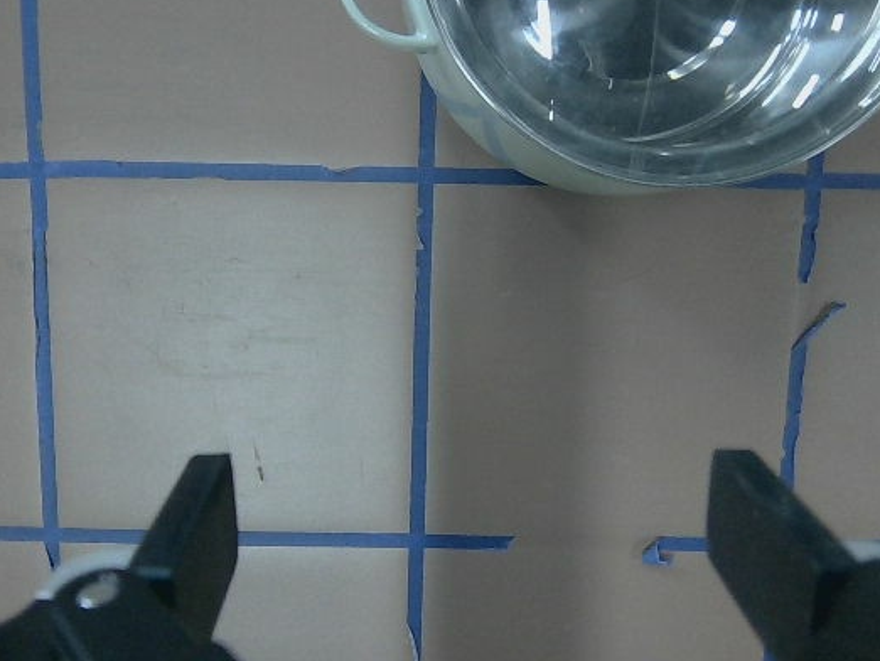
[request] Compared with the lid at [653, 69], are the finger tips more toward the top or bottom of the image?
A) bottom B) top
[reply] A) bottom
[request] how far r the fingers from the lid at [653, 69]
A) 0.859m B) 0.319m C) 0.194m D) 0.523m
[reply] B) 0.319m
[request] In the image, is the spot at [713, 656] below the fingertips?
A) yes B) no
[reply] A) yes
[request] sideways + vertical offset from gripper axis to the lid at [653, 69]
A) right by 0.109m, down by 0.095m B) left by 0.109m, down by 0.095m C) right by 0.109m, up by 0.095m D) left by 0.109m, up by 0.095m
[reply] C) right by 0.109m, up by 0.095m
